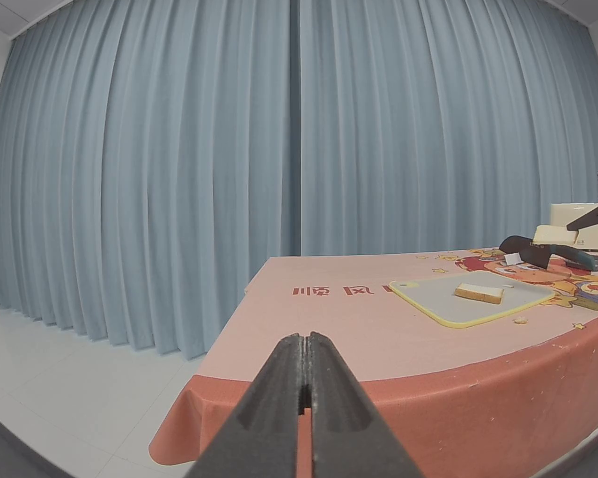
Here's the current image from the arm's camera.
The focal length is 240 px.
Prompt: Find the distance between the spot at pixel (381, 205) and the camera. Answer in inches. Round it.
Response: roughly 47 inches

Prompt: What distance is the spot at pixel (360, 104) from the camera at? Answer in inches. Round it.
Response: roughly 46 inches

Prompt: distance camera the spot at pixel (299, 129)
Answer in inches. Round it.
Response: roughly 46 inches

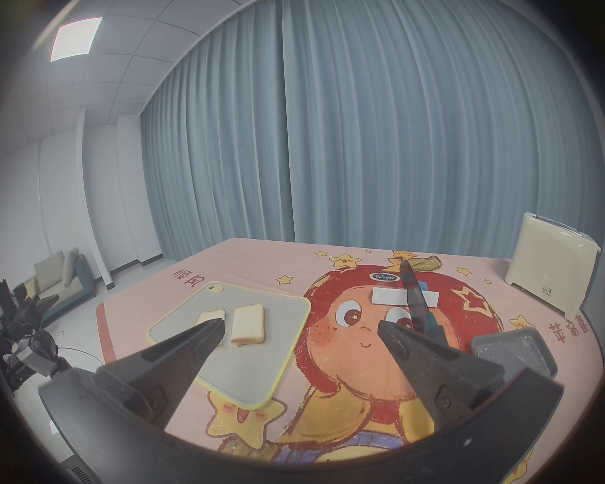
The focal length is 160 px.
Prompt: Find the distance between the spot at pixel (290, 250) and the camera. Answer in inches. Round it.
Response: roughly 21 inches

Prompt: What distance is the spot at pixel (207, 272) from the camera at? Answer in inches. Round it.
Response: roughly 16 inches

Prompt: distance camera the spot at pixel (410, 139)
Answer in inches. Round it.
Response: roughly 26 inches

